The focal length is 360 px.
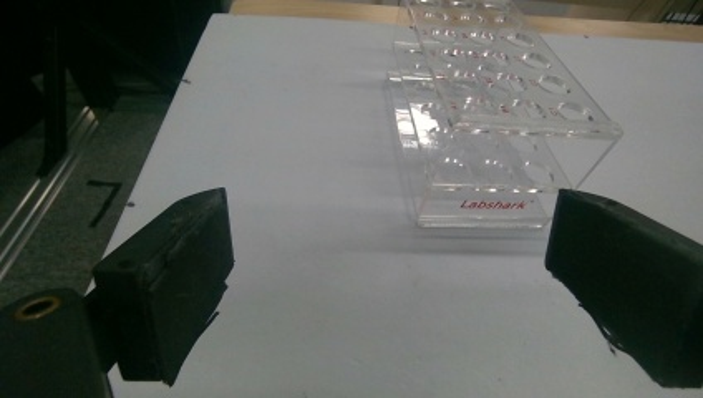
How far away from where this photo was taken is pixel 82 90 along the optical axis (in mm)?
1227

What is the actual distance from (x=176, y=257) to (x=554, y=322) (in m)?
0.175

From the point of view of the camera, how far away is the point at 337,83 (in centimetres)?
29.3

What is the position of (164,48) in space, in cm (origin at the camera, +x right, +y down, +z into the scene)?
(-62.2, -50.2, 120.1)

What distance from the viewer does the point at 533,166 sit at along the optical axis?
174 millimetres

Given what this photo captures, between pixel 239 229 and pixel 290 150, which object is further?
pixel 290 150

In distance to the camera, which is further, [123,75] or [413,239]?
[123,75]

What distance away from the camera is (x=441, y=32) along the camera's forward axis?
21.5 centimetres

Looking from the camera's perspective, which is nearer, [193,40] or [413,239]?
[413,239]

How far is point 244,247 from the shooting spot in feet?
0.600

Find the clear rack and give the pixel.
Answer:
(499,108)

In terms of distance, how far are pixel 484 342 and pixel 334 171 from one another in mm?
126

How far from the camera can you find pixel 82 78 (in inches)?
46.01

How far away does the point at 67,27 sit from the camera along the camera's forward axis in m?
0.971

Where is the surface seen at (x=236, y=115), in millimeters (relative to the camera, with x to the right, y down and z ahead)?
(-80, -59, 254)

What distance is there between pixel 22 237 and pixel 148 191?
1.036m

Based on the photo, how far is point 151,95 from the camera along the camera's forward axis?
136.9 centimetres

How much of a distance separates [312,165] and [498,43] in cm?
13.3
